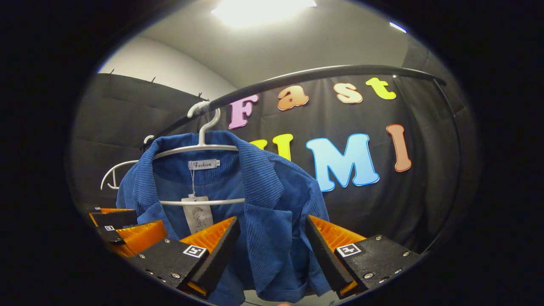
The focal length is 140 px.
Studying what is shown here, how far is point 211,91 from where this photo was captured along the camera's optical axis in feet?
6.969

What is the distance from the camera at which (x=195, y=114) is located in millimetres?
201

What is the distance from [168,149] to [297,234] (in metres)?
0.268

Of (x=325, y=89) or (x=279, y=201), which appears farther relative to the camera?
(x=325, y=89)

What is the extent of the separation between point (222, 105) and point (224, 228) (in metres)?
0.192

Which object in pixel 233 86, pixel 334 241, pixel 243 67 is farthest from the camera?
pixel 233 86

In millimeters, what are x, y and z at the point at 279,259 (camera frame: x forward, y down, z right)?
(163, 192, 11)

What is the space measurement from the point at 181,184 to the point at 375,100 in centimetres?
98.6

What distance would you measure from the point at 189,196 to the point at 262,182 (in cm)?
12.7

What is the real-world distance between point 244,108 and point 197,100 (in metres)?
0.634

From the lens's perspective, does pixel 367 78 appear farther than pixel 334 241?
Yes

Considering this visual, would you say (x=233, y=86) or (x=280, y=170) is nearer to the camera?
(x=280, y=170)

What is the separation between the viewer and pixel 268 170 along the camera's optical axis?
0.634 feet

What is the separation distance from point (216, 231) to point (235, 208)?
0.345 feet

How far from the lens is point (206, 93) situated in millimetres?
2084

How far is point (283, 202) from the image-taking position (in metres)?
0.208

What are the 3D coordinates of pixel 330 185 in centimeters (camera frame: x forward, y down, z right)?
(59.0, 15.5, 27.1)

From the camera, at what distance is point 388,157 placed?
0.508 m

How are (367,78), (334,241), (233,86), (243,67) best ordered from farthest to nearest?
1. (233,86)
2. (243,67)
3. (367,78)
4. (334,241)

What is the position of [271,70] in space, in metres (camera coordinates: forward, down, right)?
(2.003, -1.764, -0.023)

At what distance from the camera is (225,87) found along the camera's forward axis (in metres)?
2.276

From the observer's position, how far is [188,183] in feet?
0.619

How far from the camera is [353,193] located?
0.545 meters
